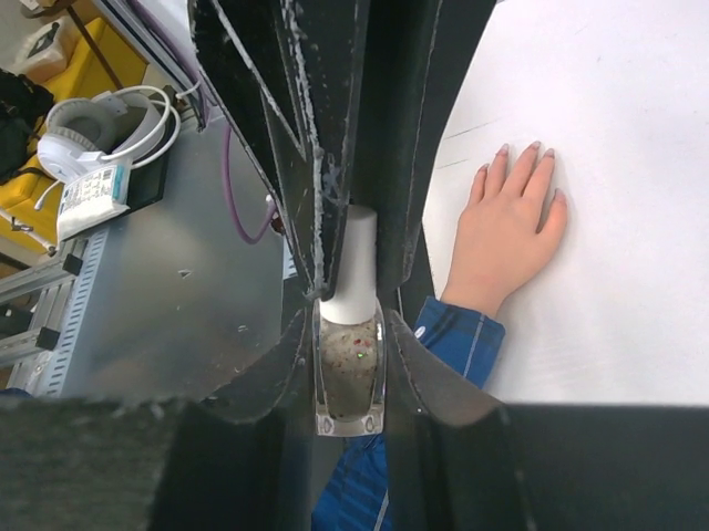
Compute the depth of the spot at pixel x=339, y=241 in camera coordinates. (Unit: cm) Roughly 10.3 centimetres from the viewpoint.
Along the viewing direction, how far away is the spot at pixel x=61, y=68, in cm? Close to 256.8 centimetres.
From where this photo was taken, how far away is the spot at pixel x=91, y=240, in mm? Maybe 700 millimetres.
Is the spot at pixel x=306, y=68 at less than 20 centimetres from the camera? yes
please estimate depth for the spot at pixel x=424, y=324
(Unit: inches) About 13.7 inches.
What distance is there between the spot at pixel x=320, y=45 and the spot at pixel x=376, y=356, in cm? Looks like 8.0 centimetres.
